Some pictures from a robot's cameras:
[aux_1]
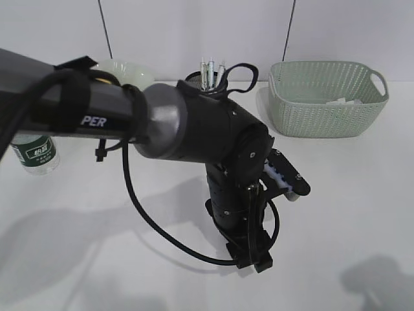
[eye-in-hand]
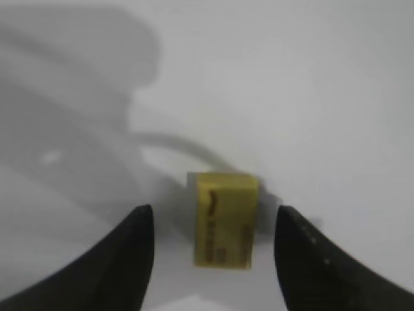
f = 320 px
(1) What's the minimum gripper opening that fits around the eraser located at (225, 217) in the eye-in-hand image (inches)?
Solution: 0.8
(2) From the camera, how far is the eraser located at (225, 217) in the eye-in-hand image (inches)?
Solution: 4.4
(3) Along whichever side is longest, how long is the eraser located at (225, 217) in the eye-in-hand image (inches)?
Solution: 1.4
